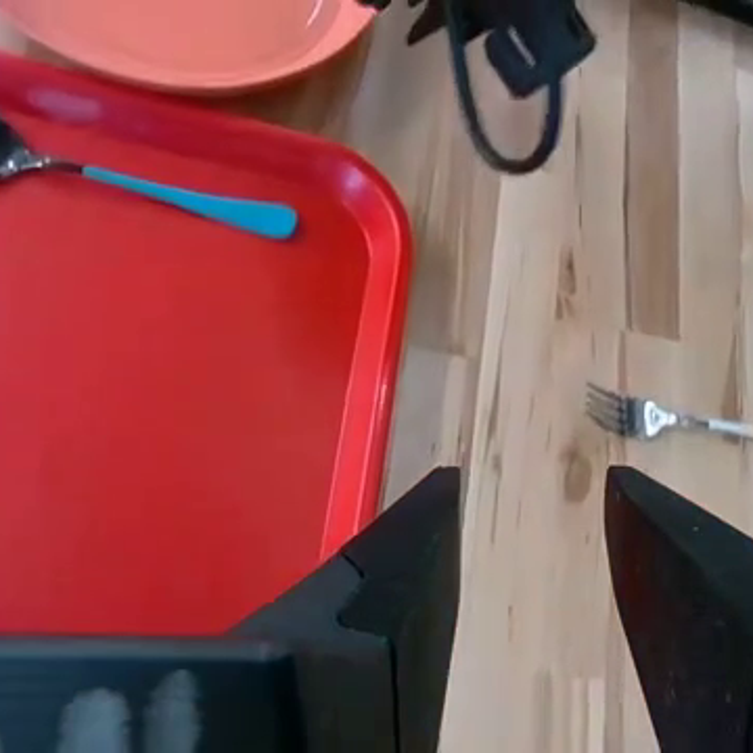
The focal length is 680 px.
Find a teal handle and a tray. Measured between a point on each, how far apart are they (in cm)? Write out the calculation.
Teal handle: pixel (262, 218), depth ≈ 37.9 cm
Tray: pixel (101, 367), depth ≈ 33.3 cm
Offset in the image plane ≈ 10.7 cm
Depth offset = 37.9 − 33.3 = 4.6 cm
Distance = √(offset in the image plane² + depth offset²) = √(10.7² + 4.6²) = 11.6 cm
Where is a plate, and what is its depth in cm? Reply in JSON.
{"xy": [208, 44], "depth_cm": 41.1}
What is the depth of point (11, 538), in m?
0.300
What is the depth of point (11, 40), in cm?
37.6
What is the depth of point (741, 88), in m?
0.544
